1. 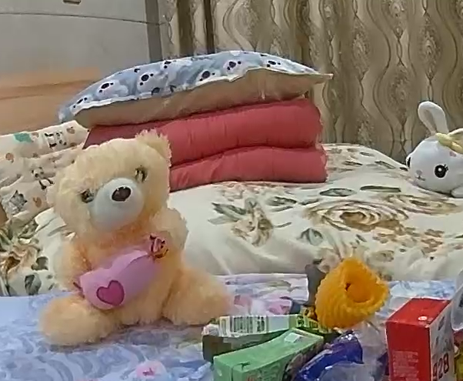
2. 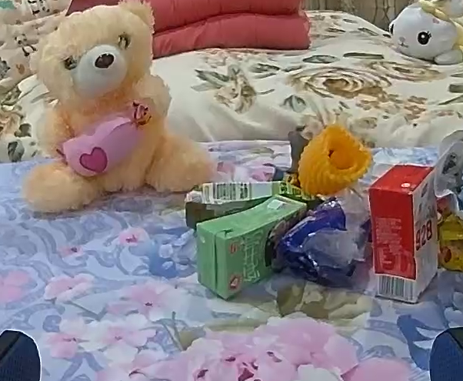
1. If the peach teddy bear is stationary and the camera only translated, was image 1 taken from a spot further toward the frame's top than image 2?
Yes.
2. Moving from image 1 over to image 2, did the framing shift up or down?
Down.
